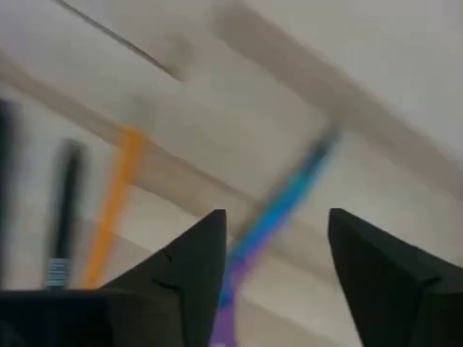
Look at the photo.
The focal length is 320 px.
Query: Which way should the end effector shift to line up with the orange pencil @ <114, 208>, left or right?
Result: Hmm, left.
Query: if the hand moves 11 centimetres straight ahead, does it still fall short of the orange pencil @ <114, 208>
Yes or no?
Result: No
